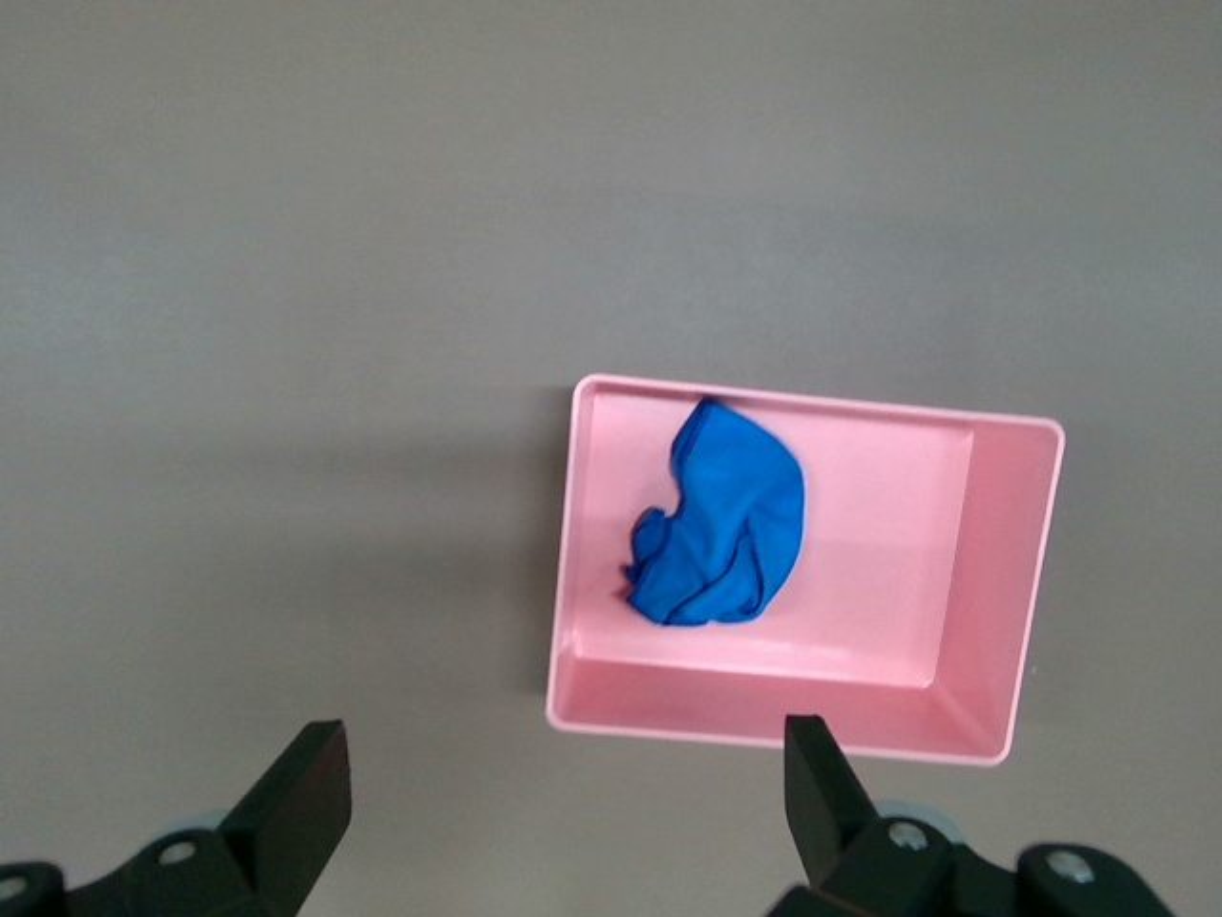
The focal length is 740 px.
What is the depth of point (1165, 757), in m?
0.615
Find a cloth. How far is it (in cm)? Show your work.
Position in the image: (711, 562)
Edges: (677, 623), (766, 433)
Apparent size = sqrt((766 - 677)^2 + (623 - 433)^2) = 210 px
Real size ≈ 15.8 cm
Depth = focal length * real size / apparent size = 740 * 15.8 / 210 = 55.7 cm
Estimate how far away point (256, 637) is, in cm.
59.7
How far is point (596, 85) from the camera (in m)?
0.543
